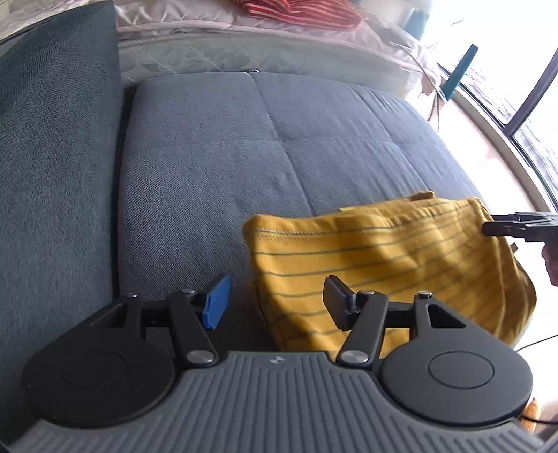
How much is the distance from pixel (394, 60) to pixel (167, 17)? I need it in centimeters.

42 centimeters

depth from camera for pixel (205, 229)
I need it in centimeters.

24 centimeters

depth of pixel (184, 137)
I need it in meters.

0.29 meters

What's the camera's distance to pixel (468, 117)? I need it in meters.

0.95 meters

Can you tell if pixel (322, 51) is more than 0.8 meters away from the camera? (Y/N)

N

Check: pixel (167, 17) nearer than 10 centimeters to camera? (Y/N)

N

